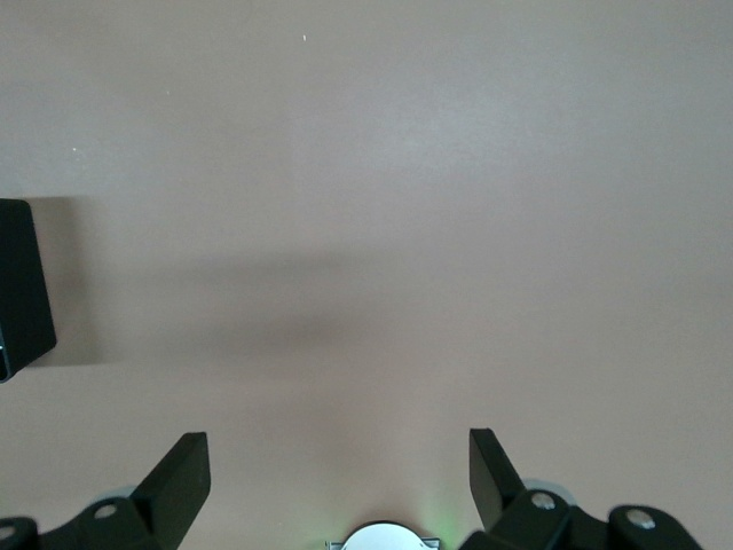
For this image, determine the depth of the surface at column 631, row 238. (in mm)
Looks like 627 mm.
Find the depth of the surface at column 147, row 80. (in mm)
Its depth is about 593 mm.
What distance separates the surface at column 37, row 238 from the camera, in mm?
Roughly 636 mm.
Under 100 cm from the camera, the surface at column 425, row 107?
yes
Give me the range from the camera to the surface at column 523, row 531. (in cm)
Its depth is about 9.4 cm.
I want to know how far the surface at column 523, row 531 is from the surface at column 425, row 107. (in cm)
Straight line: 57.7 cm.
